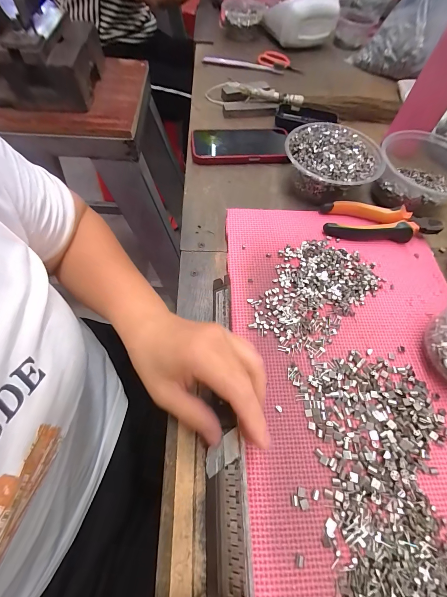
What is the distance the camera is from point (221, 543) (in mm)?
202

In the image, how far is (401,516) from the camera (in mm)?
217

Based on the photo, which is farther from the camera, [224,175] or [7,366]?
[224,175]

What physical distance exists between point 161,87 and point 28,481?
1036 mm

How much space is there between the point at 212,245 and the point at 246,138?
236mm

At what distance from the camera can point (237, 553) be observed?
0.632 ft

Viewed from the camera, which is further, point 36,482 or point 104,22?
point 104,22

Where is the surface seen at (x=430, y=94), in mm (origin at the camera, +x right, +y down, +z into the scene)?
(320, -316, 411)

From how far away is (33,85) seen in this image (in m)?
0.49

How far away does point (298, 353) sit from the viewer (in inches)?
10.92

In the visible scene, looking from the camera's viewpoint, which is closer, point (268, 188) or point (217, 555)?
point (217, 555)

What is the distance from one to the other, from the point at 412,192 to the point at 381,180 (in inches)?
1.91

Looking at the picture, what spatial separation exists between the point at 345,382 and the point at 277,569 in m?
0.15

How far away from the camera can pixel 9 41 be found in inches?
17.20

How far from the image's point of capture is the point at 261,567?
0.20 metres

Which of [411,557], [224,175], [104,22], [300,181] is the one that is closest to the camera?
[411,557]

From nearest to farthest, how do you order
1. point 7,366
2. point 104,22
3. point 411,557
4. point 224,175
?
point 7,366 < point 411,557 < point 224,175 < point 104,22

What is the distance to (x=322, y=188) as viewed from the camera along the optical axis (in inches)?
14.43

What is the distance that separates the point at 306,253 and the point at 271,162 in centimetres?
20.6

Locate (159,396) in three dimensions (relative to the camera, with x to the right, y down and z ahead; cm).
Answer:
(-5.0, 7.7, 21.1)

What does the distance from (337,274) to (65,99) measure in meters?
0.61

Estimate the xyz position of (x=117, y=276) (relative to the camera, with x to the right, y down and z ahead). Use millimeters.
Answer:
(-111, -23, 281)

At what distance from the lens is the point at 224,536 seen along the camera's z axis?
20.2cm
